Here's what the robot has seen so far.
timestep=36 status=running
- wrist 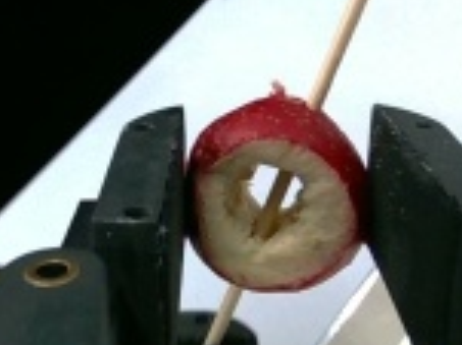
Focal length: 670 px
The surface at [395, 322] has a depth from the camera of 0.184 m.
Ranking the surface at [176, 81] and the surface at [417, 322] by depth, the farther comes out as the surface at [176, 81].
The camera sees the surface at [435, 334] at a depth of 0.076 m.
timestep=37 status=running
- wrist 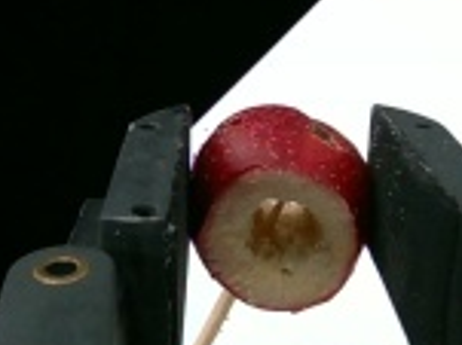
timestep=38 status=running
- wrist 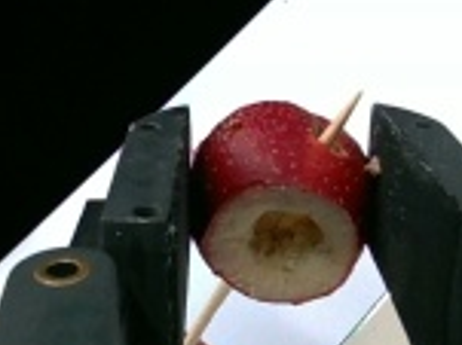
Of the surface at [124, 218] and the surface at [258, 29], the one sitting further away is the surface at [258, 29].
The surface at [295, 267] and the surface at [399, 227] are 0.017 m apart.
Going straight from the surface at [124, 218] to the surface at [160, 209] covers 0.005 m.
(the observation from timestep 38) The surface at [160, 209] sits 0.077 m from the camera.
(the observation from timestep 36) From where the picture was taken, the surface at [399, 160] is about 0.086 m away.
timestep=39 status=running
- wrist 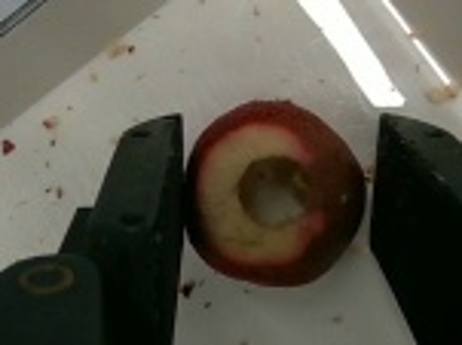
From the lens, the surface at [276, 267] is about 0.087 m away.
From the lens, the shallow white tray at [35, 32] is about 0.111 m away.
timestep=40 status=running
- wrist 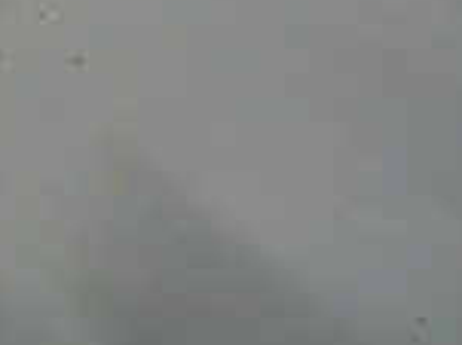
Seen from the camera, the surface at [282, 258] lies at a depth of 0.114 m.
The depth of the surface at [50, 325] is 0.115 m.
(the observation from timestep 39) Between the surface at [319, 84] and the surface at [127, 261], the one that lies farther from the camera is the surface at [319, 84].
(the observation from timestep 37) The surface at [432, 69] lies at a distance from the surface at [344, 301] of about 0.169 m.
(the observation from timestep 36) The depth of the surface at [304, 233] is 0.084 m.
